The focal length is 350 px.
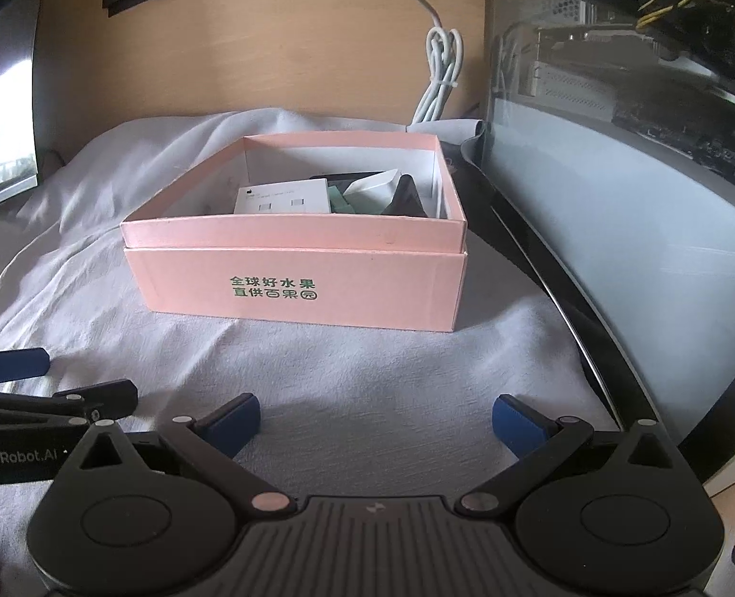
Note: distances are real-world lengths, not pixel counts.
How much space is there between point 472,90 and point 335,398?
14.79 inches

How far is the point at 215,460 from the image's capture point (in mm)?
67

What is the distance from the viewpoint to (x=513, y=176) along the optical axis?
0.892 feet

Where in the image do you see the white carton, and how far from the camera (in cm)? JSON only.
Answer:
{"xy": [284, 199], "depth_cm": 23.9}

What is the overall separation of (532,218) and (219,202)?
0.838 ft

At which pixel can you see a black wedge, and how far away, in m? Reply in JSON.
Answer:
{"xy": [406, 197], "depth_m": 0.225}

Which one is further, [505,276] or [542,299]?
[505,276]

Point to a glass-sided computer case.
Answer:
(632, 158)

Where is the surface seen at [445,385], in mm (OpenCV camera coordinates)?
(37, 41, 164)

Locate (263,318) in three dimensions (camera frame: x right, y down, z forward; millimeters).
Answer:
(-61, 12, 201)

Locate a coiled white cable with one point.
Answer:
(442,73)

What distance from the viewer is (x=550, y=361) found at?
0.160 m

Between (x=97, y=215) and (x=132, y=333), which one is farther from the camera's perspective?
(x=97, y=215)

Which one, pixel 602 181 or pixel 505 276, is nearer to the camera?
pixel 602 181

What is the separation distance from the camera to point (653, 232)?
111 millimetres

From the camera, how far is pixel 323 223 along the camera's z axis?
16.3 cm

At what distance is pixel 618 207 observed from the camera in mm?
137

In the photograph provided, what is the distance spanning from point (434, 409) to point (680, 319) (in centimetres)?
11.3

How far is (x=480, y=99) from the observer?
1.162 ft

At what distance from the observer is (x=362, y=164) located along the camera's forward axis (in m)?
0.326

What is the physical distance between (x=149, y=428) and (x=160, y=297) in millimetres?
93
